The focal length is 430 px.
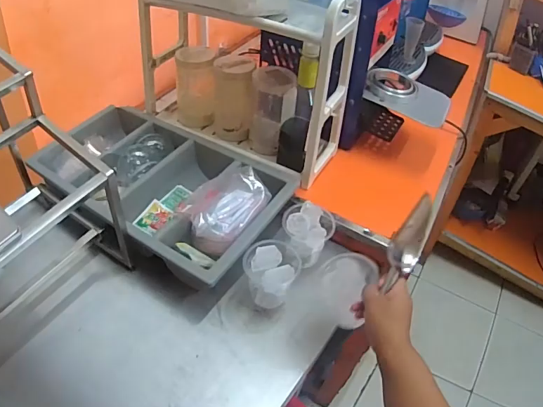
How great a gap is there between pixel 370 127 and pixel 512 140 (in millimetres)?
1264

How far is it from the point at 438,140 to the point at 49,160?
0.89 meters

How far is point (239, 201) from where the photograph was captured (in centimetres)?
75.0

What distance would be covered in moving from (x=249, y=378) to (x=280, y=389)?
0.05 meters

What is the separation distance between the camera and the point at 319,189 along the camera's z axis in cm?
98.7

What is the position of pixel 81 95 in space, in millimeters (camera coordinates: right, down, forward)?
(-1041, -591, 2171)

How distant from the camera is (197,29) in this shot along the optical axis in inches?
102.56

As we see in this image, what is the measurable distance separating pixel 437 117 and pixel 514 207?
128.9 centimetres

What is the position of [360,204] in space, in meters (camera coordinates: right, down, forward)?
(0.195, 0.004, 0.937)

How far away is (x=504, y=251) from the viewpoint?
1.67 m

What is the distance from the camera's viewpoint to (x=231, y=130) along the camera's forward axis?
36.51 inches

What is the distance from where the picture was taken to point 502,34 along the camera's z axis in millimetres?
1402

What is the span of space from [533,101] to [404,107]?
667 mm

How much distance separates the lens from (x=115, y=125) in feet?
3.09

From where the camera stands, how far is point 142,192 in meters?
0.81

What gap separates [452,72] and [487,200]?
645 millimetres

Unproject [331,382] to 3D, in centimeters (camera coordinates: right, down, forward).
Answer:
(19.2, 53.7, 121.4)

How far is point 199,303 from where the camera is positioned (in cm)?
71.0
